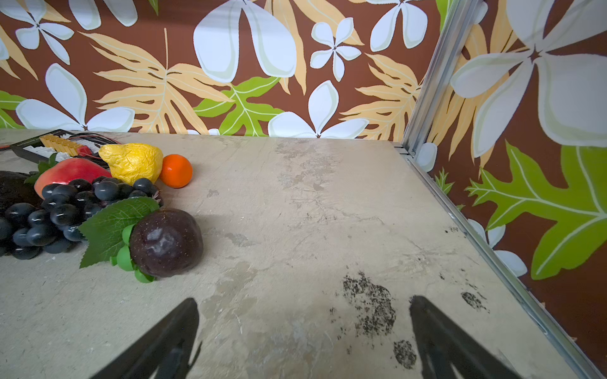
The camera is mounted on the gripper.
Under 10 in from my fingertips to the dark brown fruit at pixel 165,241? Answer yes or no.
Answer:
yes
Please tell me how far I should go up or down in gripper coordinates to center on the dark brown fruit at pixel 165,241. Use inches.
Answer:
Go 1.1 in down.
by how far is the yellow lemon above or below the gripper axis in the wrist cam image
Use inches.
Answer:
Shift 0.2 in up to line up.
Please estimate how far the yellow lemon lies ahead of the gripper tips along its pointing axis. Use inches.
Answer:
Approx. 6.6 in.
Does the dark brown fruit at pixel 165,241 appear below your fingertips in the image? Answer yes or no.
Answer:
No.
